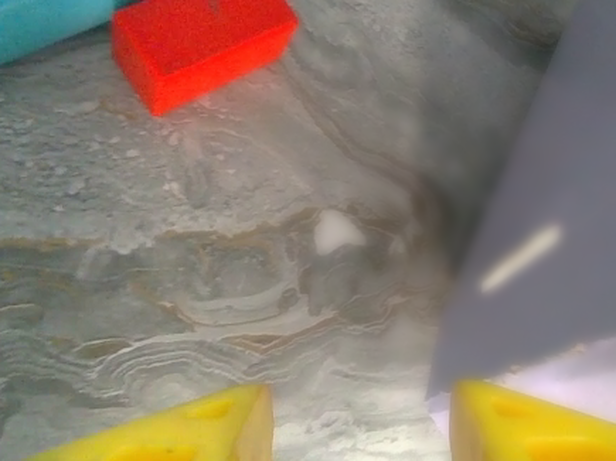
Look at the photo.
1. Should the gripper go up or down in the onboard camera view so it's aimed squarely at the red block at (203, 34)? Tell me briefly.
Up, in its own frame.
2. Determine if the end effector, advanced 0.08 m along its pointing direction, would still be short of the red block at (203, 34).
Yes
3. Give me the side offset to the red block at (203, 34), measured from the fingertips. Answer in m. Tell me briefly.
Best guess: 0.054 m to the left.
